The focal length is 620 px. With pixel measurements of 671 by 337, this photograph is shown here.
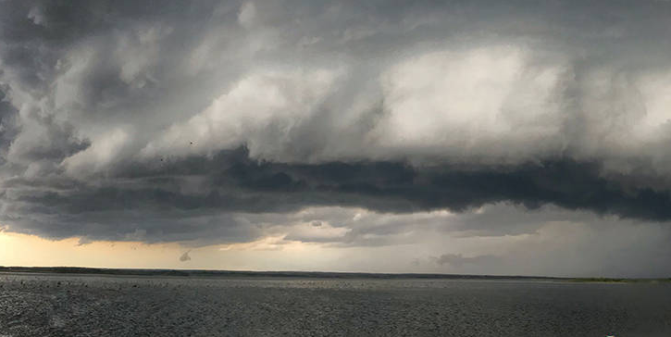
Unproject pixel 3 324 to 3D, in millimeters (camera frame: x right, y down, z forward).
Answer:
(-30505, 15064, 67477)

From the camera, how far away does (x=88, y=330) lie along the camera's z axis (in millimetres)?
60996

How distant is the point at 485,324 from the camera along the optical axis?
66029 mm

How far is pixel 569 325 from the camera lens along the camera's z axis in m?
65.6

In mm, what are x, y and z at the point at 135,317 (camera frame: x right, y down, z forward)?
(-21996, 17410, 78441)

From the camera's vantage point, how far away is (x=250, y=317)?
78689mm

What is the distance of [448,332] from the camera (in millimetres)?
56694

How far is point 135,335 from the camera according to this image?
2235 inches

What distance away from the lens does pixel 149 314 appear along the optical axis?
8299 centimetres

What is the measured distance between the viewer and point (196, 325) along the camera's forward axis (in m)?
66.9

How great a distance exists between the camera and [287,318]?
75346 millimetres

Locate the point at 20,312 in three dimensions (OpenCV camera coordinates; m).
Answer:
(-35.66, 17.19, 82.91)
